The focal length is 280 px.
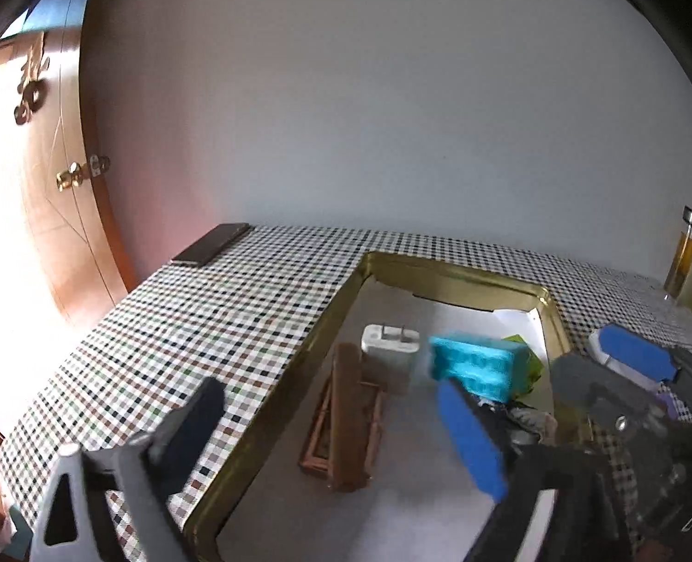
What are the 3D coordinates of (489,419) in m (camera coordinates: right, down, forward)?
(0.047, 0.044, 0.075)

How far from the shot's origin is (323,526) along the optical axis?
0.109 metres

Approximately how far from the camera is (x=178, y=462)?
0.059m

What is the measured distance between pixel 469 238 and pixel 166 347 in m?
0.481

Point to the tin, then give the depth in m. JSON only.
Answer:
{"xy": [264, 420], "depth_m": 0.136}

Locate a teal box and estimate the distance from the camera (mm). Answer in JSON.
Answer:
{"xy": [474, 364], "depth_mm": 154}

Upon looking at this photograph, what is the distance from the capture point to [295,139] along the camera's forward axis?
44.6cm

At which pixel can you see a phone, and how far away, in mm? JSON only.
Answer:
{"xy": [211, 250], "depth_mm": 407}

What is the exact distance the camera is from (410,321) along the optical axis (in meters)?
0.259

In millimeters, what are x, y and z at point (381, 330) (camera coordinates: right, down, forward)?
(23, 32, 183)

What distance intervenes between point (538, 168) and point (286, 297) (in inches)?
17.65

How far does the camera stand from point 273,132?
0.445 m

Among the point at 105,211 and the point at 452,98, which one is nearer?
the point at 452,98

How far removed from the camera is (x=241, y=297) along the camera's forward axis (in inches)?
12.18

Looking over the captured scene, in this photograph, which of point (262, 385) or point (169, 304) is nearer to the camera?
point (262, 385)

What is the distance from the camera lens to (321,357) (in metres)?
0.207

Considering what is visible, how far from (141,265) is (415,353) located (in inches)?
33.58

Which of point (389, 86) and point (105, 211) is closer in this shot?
point (389, 86)

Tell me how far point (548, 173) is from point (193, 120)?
0.672 meters

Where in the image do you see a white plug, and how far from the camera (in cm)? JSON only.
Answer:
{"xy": [390, 344], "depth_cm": 17.2}

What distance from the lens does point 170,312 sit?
0.286 m
